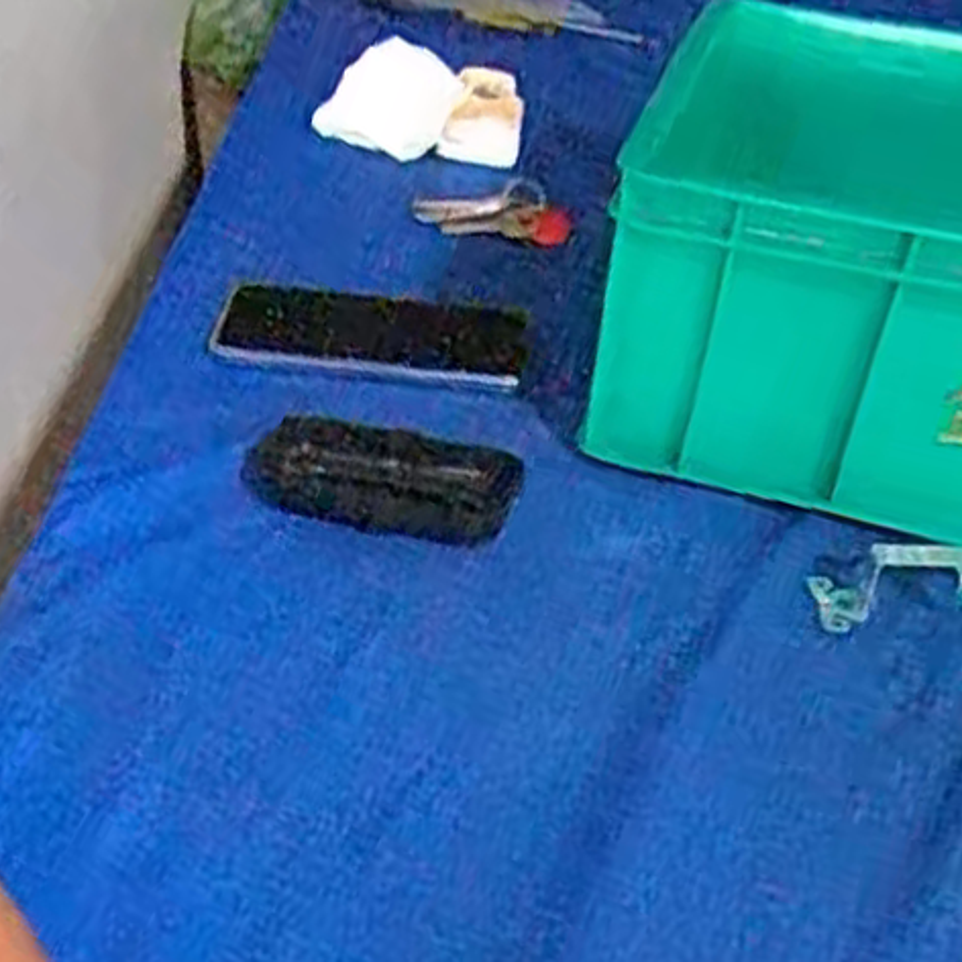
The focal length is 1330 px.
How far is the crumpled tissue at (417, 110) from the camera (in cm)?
92.9
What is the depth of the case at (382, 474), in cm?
59.3
